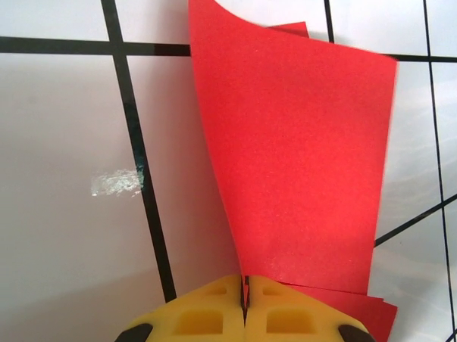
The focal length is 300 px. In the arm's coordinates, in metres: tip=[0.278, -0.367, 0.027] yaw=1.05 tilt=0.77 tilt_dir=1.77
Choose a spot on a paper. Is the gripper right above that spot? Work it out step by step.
Paper: at (303, 150)
Where the gripper would land: (216, 276)
Gap right in the picture ≈ 0.038 m
Gap up in the picture ≈ 0.047 m
Picture right, in the arm's axes = (cos(yaw), sin(yaw)) = (cos(1.05), sin(1.05)) = (0.498, 0.867)
Picture up, in the arm's axes = (-sin(yaw), cos(yaw)) = (-0.867, 0.498)
Move = gap right · picture right + gap up · picture up = 0.038 · (0.498, 0.867) + 0.047 · (-0.867, 0.498) = (-0.022, 0.056) m
Goal = tip + move = (0.278, -0.367) + (-0.022, 0.056) = (0.256, -0.311) m
Length of the move = √((-0.022)² + 0.056²) = 0.060 m
Lined up (within 0.02 m)? 0.060 ≥ 0.02, so no
